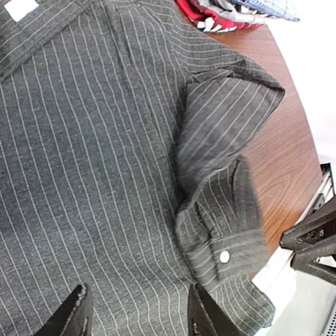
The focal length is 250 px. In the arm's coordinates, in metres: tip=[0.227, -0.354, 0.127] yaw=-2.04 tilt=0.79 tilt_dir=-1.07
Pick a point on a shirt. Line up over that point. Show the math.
Shirt: pixel (43, 169)
Going straight down, the gripper lands at: (71, 254)
Gap right in the picture ≈ -0.025 m
Gap up in the picture ≈ 0.070 m
Picture right, in the arm's axes = (cos(yaw), sin(yaw)) = (cos(-2.04), sin(-2.04)) = (-0.452, -0.892)
Picture up, in the arm's axes = (-sin(yaw), cos(yaw)) = (0.892, -0.452)
Move = gap right * picture right + gap up * picture up = -0.025 * (-0.452, -0.892) + 0.070 * (0.892, -0.452) = (0.074, -0.009) m
Goal = tip + move = (0.227, -0.354) + (0.074, -0.009) = (0.301, -0.363) m
Length of the move = sqrt(0.074^2 + (-0.009)^2) = 0.075 m
Lined up before the move (within 0.02 m)? 0.075 >= 0.02, so no
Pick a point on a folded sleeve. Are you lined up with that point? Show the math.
Folded sleeve: pixel (219, 147)
Going straight down, the gripper lands at: (71, 254)
Gap right in the picture ≈ 0.130 m
Gap up in the picture ≈ 0.100 m
Picture right, in the arm's axes = (cos(yaw), sin(yaw)) = (cos(-2.04), sin(-2.04)) = (-0.452, -0.892)
Picture up, in the arm's axes = (-sin(yaw), cos(yaw)) = (0.892, -0.452)
Move = gap right * picture right + gap up * picture up = 0.130 * (-0.452, -0.892) + 0.100 * (0.892, -0.452) = (0.030, -0.161) m
Goal = tip + move = (0.227, -0.354) + (0.030, -0.161) = (0.257, -0.515) m
Length of the move = sqrt(0.030^2 + (-0.161)^2) = 0.164 m
Lined up (within 0.02 m)? 0.164 >= 0.02, so no
